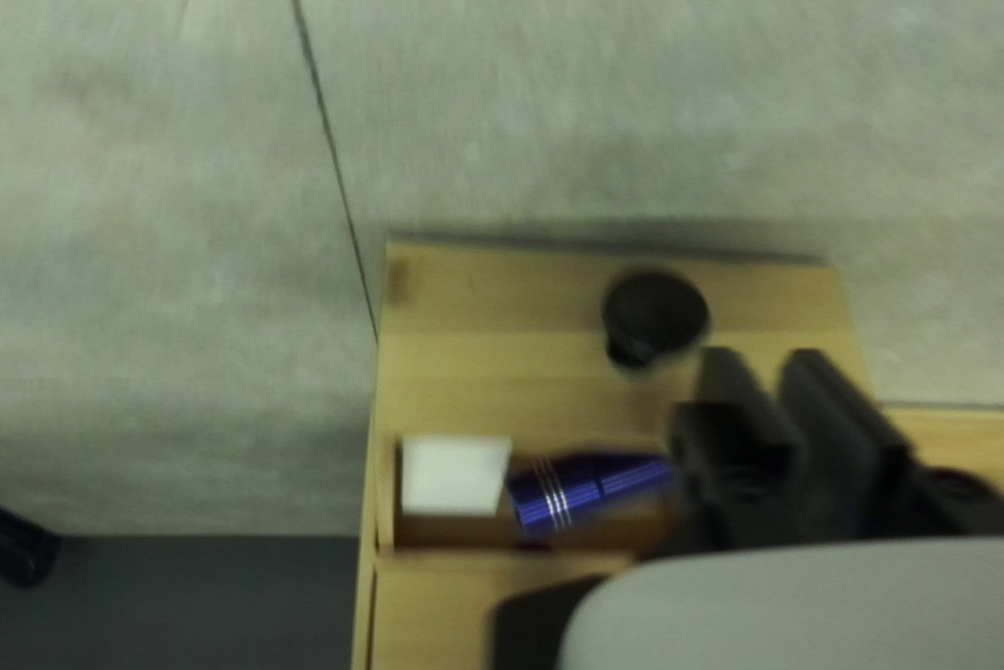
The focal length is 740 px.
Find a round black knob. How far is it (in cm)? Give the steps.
Pixel: (655, 316)
Opposite edges: (605, 339), (697, 289)
Size in the image = √((697 − 605)² + (339 − 289)²) = 105 px
Physical size ≈ 3.3 cm
Distance from the camera = focal length × physical size / size in the image = 740 × 3.3 / 105 = 23.3 cm
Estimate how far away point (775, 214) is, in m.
0.23
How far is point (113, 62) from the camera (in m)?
0.18
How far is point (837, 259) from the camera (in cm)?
25.6
